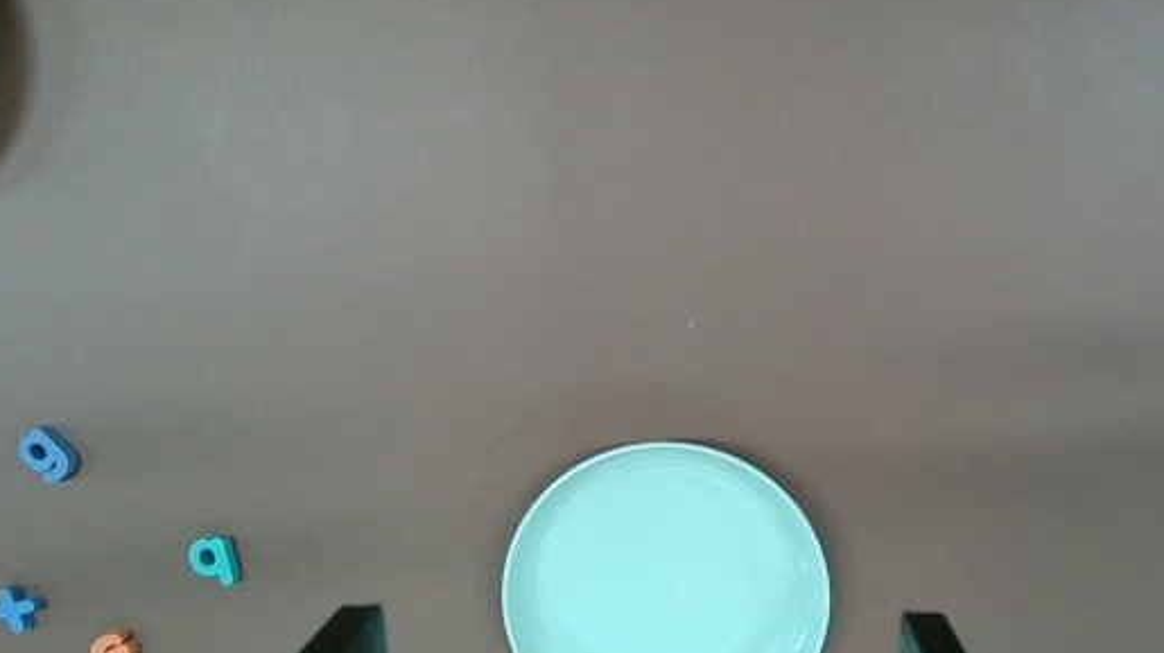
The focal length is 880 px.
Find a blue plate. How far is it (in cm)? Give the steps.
Position in the image: (665, 579)
Endpoints: (502, 597), (828, 597)
Size in the image = 828 − 502 = 326 px
Actual size ≈ 19.8 cm
Depth = focal length × actual size ÷ size in the image = 880 × 19.8 ÷ 326 = 53.4 cm
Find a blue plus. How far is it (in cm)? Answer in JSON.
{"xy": [16, 608], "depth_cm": 55.4}
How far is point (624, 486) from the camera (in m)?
0.540
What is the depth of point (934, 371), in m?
0.531
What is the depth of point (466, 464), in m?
0.545
